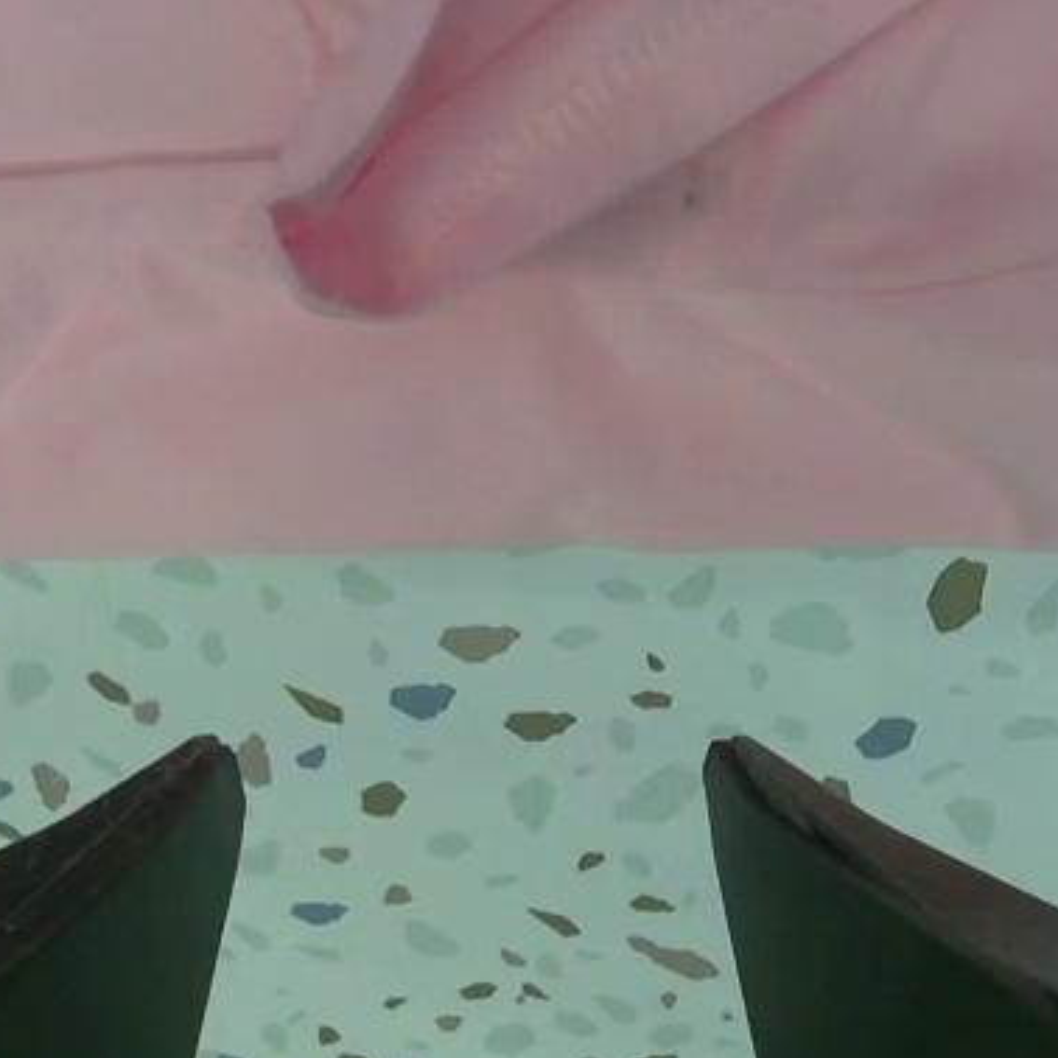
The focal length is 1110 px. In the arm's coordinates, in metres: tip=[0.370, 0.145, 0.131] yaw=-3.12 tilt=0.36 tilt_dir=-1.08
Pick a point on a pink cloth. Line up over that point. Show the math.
Pink cloth: at (695, 239)
Going straight down, the gripper lands at: (559, 428)
Gap right in the image ≈ 0.026 m
Gap up in the image ≈ 0.042 m
Image right, in the arm's axes = (cos(yaw), sin(yaw)) = (cos(-3.12), sin(-3.12)) = (-1.000, -0.022)
Image up, in the arm's axes = (-sin(yaw), cos(yaw)) = (0.022, -1.000)
Move = gap right × image right + gap up × image up = 0.026 × (-1.000, -0.022) + 0.042 × (0.022, -1.000) = (-0.025, -0.043) m
Target = tip + move = (0.370, 0.145) + (-0.025, -0.043) = (0.345, 0.102) m
Distance to move = √((-0.025)² + (-0.043)²) = 0.050 m
Already lined up (within 0.02 m)? 0.050 ≥ 0.02, so no
